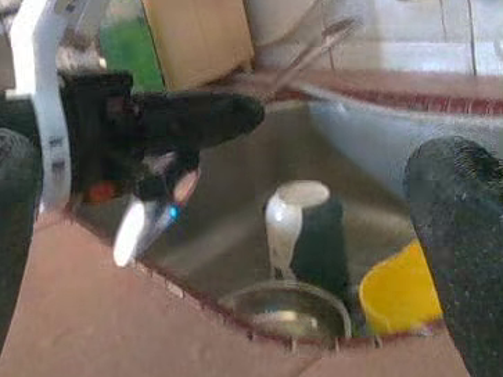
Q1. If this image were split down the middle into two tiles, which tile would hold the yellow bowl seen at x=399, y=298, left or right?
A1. right

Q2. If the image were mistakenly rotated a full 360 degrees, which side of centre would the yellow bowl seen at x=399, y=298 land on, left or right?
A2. right

